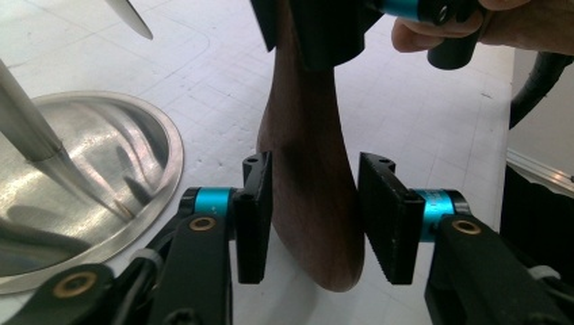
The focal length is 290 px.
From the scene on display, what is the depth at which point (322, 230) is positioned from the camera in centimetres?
10.3

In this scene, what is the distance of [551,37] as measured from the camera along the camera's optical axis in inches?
5.61

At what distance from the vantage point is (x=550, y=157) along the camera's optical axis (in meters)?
1.074

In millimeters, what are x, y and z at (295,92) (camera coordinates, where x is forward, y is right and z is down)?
(82, 2, -19)

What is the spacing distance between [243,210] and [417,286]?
0.135 m

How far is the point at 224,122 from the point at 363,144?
0.108m

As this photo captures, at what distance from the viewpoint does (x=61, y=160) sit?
0.566ft

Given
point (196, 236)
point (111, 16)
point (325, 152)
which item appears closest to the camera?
point (196, 236)

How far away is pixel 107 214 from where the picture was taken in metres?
0.166

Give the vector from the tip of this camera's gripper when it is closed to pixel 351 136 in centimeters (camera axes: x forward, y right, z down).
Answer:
(11.7, 4.1, -2.8)

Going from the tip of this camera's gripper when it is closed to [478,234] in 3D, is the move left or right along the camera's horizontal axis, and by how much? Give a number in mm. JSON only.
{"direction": "right", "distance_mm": 33}

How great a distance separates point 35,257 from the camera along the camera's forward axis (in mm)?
148

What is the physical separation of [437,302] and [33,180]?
0.705 feet

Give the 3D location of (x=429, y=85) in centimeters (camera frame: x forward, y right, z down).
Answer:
(28.6, 13.9, -7.5)

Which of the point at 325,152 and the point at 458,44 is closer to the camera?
the point at 325,152

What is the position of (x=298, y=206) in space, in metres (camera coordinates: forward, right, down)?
(0.112, 0.004, 0.017)

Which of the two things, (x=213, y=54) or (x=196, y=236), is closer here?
(x=196, y=236)

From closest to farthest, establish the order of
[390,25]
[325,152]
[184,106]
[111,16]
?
[325,152] < [184,106] < [111,16] < [390,25]

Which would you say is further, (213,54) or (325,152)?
(213,54)

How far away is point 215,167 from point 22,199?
109 mm

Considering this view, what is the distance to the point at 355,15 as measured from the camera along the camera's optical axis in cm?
6.7

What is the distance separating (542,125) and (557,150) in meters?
0.118

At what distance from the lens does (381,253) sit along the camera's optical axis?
86mm

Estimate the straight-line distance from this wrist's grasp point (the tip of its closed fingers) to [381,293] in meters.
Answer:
0.088

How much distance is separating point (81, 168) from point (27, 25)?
0.200 metres

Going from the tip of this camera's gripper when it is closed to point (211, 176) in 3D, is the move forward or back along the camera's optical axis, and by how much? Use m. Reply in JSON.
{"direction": "forward", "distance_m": 0.079}

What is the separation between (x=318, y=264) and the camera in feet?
0.389
